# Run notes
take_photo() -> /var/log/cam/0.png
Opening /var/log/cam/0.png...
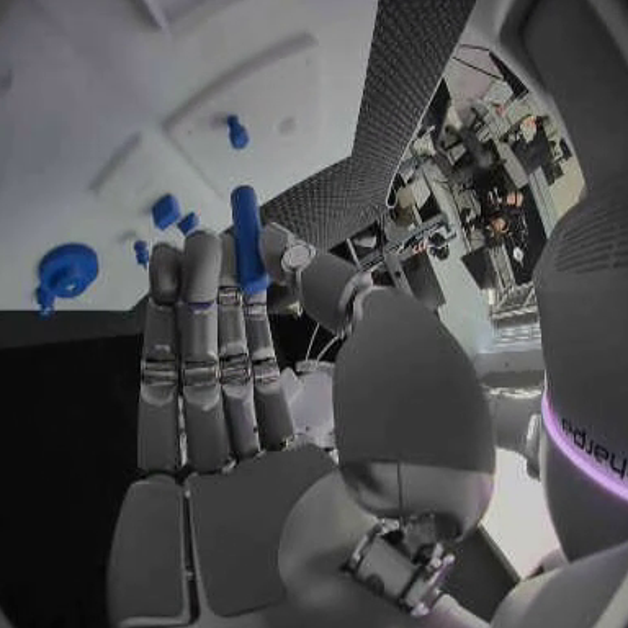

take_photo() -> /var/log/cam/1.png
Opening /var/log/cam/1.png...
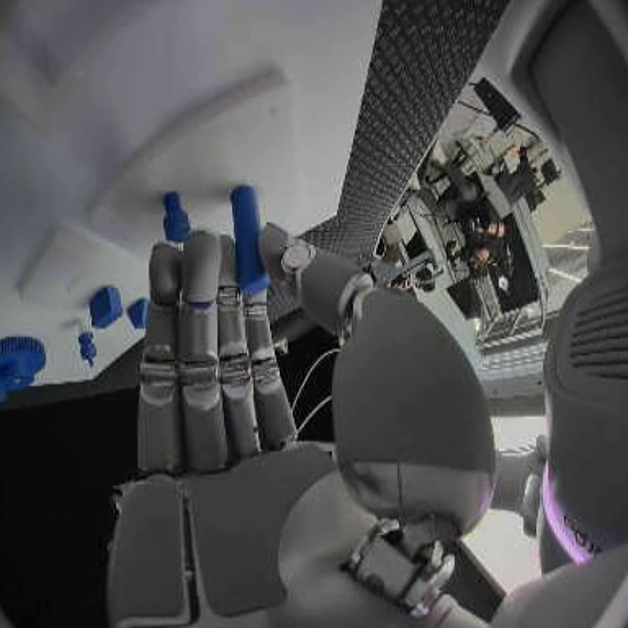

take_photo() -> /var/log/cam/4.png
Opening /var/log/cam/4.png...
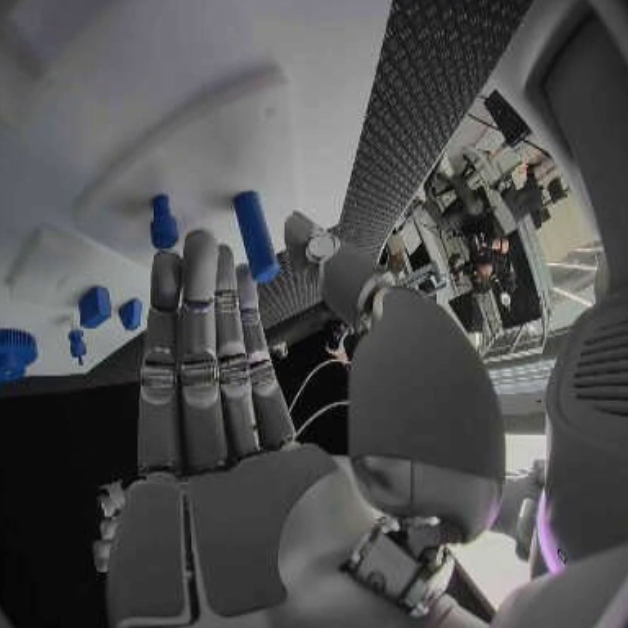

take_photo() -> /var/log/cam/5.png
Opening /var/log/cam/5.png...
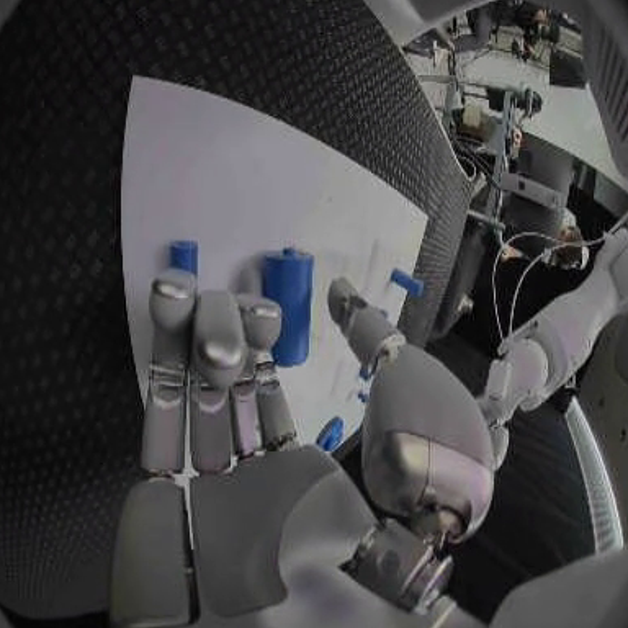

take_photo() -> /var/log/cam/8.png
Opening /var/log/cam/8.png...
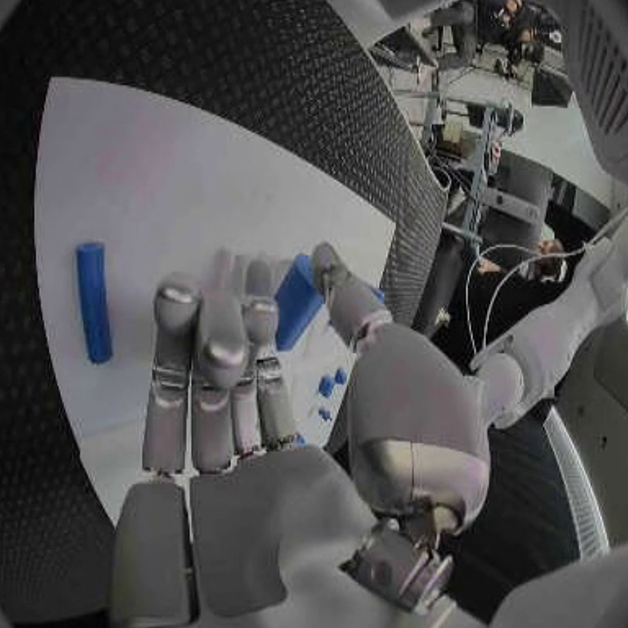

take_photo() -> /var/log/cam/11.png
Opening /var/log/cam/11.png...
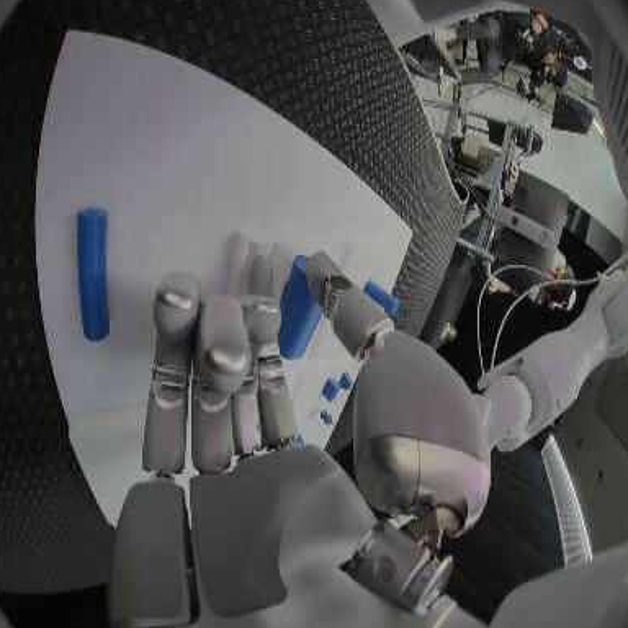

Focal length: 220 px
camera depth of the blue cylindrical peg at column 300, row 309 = 152mm.
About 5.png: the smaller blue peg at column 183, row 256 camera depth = 91mm.
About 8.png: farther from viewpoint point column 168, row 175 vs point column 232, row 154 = Point column 232, row 154.
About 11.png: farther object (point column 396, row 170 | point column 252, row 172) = Point column 396, row 170.
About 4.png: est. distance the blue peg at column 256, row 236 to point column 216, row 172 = 34mm.
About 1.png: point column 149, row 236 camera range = 104mm.
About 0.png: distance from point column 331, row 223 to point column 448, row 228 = 1037mm.
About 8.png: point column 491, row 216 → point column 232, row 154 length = 1403mm.
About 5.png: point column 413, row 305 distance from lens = 423mm.
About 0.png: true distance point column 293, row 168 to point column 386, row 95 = 124mm.
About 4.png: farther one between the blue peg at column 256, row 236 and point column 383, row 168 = Point column 383, row 168.
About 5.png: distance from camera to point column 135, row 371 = 106mm.
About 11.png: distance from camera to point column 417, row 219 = 320mm.
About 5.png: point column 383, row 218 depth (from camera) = 231mm.
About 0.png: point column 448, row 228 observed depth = 1133mm.
